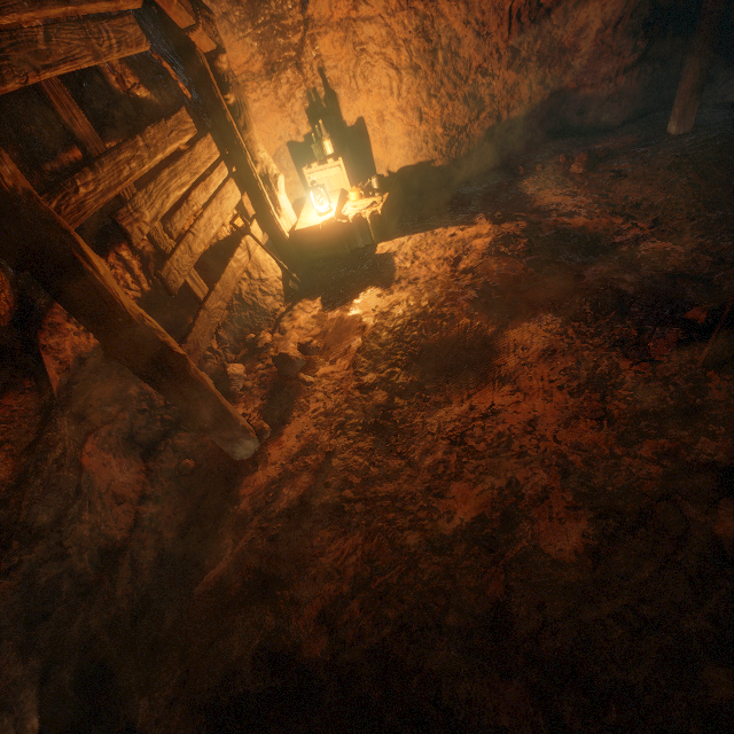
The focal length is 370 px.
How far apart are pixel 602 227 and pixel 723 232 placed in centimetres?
108

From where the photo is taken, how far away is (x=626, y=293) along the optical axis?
11.6 ft

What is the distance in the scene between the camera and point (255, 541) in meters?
2.84

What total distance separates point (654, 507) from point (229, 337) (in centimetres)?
433

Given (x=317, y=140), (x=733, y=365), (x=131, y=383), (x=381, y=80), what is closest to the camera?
(x=733, y=365)

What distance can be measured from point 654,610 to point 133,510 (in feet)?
12.9

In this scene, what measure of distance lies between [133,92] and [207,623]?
4.69 meters

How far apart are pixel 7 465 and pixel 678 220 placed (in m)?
6.39

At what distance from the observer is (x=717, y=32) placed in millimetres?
4477

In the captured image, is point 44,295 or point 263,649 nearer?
point 263,649

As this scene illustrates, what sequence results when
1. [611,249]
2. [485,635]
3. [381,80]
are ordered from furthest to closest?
[381,80], [611,249], [485,635]

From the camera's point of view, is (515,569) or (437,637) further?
(515,569)

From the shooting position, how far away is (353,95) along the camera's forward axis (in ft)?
18.5

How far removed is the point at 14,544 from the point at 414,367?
3.29 m

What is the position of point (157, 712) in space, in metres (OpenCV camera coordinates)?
(-1.32, 2.18, 2.31)

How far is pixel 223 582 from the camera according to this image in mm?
2752

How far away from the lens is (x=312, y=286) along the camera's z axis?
16.6ft

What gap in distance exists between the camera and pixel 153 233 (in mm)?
3139

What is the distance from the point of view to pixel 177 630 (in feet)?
8.57

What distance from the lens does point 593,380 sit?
9.98 ft

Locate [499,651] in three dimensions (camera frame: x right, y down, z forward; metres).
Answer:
(0.74, 1.59, 2.05)

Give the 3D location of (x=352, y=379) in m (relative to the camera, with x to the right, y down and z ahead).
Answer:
(-0.15, 0.13, 3.88)

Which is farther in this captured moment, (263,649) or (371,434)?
(371,434)
